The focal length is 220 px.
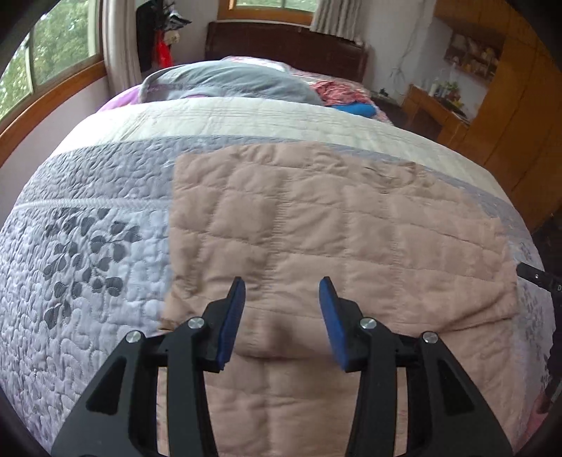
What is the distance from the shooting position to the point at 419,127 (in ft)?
6.424

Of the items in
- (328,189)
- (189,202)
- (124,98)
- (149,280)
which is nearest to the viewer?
(149,280)

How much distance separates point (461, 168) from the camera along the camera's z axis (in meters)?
0.446

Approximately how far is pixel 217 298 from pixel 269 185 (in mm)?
131

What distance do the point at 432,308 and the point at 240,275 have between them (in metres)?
0.185

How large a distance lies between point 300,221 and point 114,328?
8.08 inches

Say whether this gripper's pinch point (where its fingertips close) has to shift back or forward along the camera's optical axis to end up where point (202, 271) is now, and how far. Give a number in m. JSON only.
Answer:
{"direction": "forward", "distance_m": 0.030}

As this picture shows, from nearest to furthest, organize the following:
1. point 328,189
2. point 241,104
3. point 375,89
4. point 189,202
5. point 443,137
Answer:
point 189,202 < point 328,189 < point 241,104 < point 443,137 < point 375,89

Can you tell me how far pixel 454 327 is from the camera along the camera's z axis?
0.157 metres

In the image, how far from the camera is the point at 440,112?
156.1 centimetres

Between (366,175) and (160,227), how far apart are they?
0.269m

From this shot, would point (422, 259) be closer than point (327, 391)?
No

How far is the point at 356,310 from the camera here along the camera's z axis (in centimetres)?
9.0

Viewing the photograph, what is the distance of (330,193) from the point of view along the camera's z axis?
0.231 meters

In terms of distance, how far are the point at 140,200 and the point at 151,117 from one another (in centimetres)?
27.0

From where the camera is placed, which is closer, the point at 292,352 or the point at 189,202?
the point at 292,352

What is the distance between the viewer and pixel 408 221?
0.216 m

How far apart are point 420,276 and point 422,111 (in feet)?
8.794

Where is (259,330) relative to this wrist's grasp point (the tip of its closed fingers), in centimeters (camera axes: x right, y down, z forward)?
(-1.6, 3.6, 1.0)

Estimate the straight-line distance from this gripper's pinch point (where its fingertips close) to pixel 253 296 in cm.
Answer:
3.6

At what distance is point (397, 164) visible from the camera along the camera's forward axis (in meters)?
0.323

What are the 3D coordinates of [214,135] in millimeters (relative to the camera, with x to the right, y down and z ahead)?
(-114, -158, 320)

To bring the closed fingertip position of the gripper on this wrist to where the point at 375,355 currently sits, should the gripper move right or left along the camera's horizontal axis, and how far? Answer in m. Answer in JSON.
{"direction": "right", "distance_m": 0.033}

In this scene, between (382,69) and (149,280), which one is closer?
(149,280)

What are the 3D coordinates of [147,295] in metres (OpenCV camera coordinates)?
(-0.122, 0.059, 0.161)

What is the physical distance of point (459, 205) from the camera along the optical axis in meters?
0.285

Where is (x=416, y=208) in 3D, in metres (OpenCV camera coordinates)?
(0.174, -0.028, 0.239)
